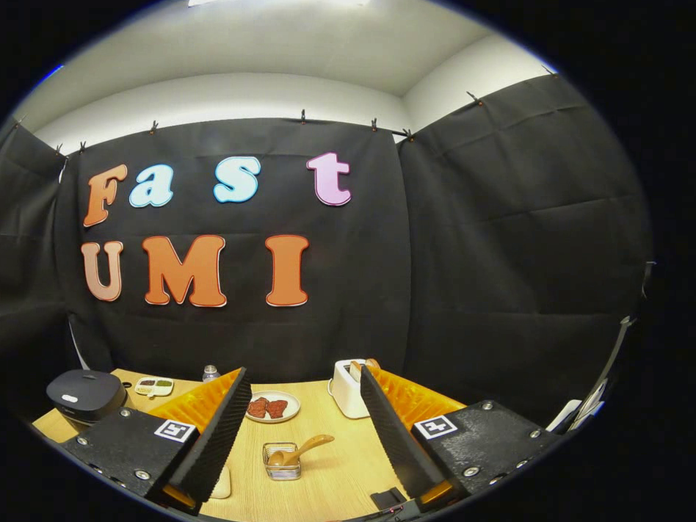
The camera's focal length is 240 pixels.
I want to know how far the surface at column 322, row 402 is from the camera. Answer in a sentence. The surface at column 322, row 402 lies at roughly 66.2cm from the camera.
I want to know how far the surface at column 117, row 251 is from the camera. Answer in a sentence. The surface at column 117, row 251 lies at roughly 61.1cm from the camera.
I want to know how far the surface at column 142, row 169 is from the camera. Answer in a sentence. The surface at column 142, row 169 lies at roughly 65.9cm from the camera.
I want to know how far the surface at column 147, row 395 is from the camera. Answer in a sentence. The surface at column 147, row 395 lies at roughly 48.0cm from the camera.
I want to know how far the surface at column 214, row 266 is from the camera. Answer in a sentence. The surface at column 214, row 266 lies at roughly 76.2cm from the camera.
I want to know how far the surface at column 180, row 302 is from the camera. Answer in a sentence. The surface at column 180, row 302 lies at roughly 70.5cm from the camera.
